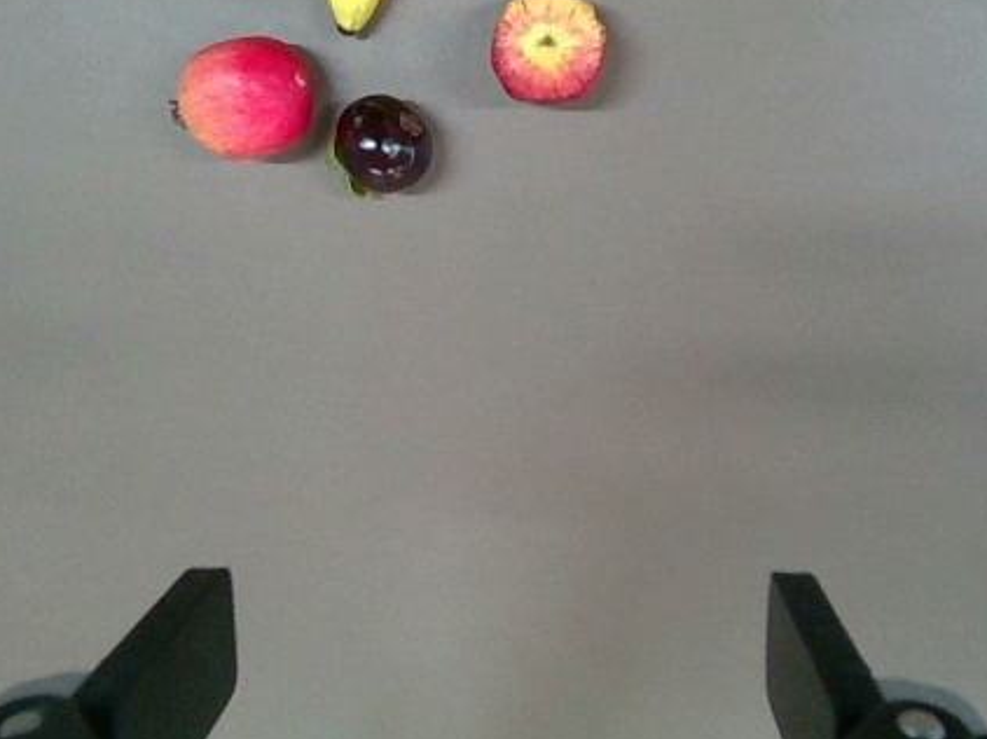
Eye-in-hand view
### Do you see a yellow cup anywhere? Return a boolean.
false

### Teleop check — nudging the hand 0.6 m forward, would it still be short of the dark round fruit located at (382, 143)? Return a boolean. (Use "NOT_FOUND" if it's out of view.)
false

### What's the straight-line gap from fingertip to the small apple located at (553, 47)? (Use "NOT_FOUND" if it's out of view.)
About 0.406 m.

